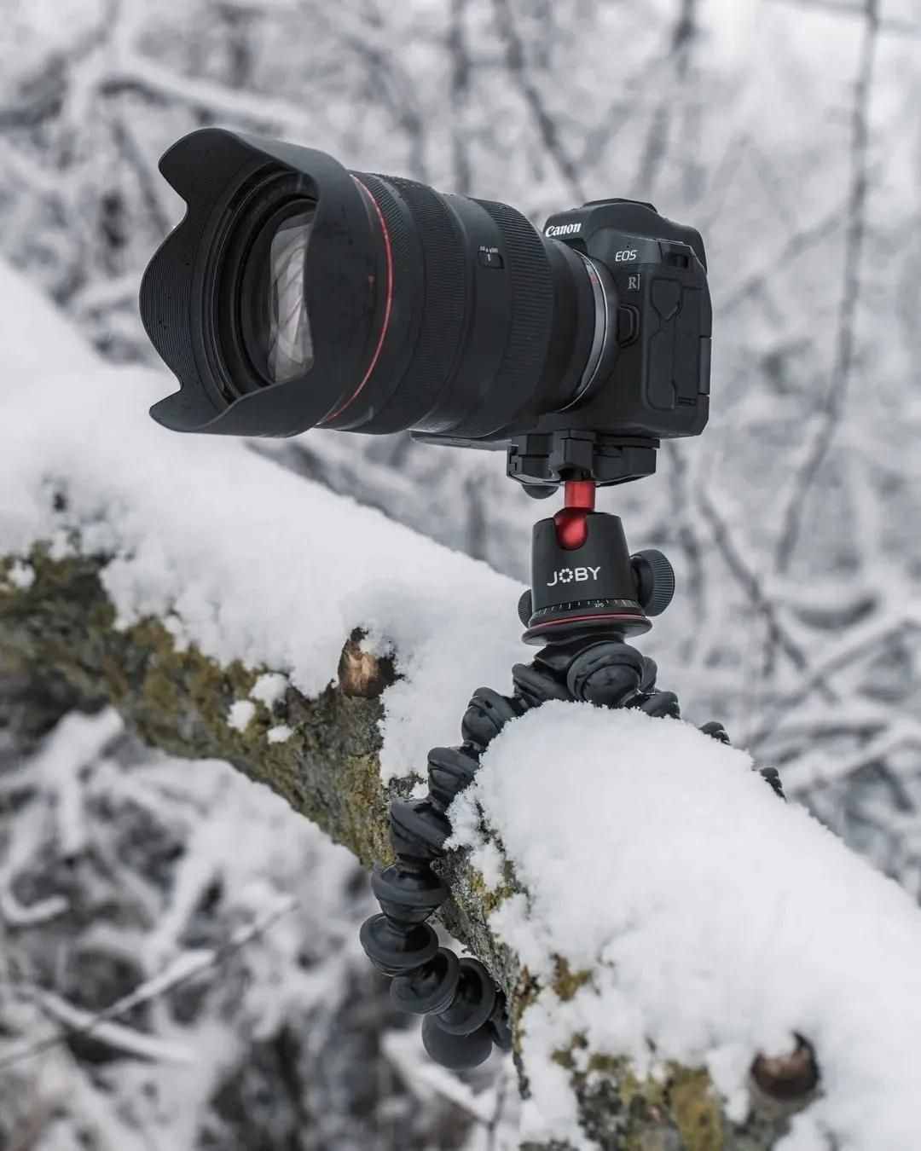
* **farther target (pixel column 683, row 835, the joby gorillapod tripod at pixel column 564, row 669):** joby gorillapod tripod at pixel column 564, row 669
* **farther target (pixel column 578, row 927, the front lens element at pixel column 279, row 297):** front lens element at pixel column 279, row 297
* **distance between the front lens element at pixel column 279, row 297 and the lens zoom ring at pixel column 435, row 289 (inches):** 2.5
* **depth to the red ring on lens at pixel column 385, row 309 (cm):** 65.3
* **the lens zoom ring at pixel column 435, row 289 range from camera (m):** 0.682
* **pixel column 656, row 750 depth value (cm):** 62.9
